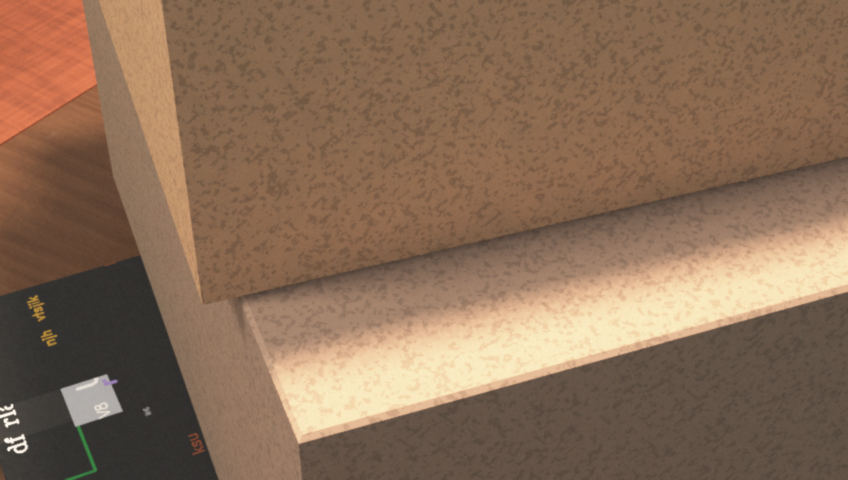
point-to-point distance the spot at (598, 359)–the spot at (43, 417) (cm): 17
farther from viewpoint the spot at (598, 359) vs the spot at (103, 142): spot at (103, 142)
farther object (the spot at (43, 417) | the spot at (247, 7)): spot at (43, 417)
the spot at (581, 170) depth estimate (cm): 23
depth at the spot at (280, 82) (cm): 20
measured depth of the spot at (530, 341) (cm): 22
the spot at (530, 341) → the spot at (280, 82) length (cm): 5
